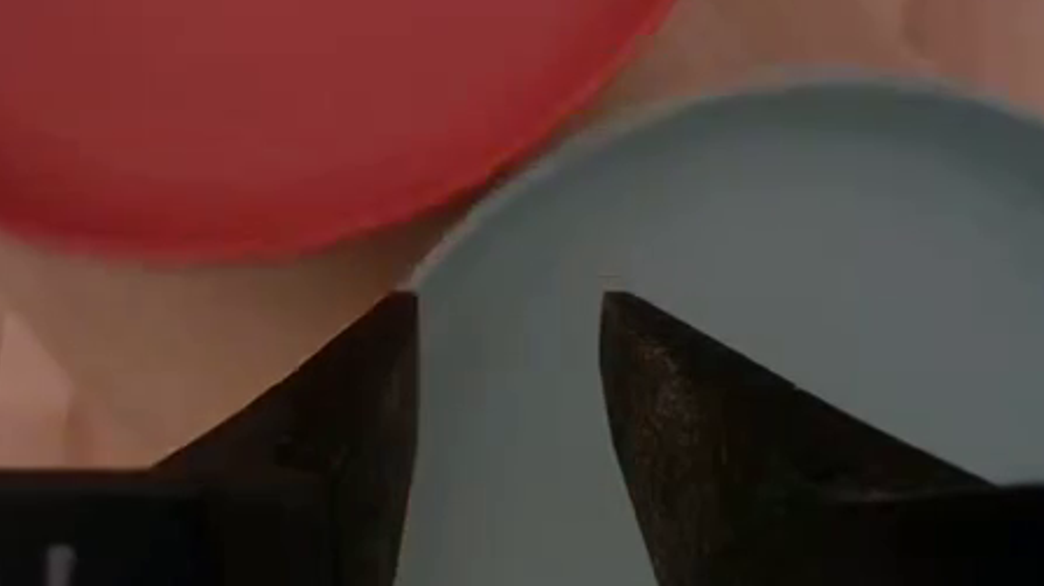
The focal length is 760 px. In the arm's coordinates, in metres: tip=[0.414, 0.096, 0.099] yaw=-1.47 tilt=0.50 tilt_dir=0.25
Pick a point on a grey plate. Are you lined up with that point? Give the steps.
Grey plate: at (902, 241)
Where the gripper would land: (522, 325)
Offset right in the image ≈ 0.081 m
Offset up in the image ≈ 0.018 m
Image right, in the arm's axes = (cos(yaw), sin(yaw)) = (cos(-1.47), sin(-1.47)) = (0.101, -0.995)
Image up, in the arm's axes = (-sin(yaw), cos(yaw)) = (0.995, 0.101)
Move = offset right × image right + offset up × image up = 0.081 × (0.101, -0.995) + 0.018 × (0.995, 0.101) = (0.026, -0.079) m
Target = tip + move = (0.414, 0.096) + (0.026, -0.079) = (0.440, 0.017) m
Length of the move = √(0.026² + (-0.079)²) = 0.083 m
Lined up (within 0.02 m)? 0.083 ≥ 0.02, so no
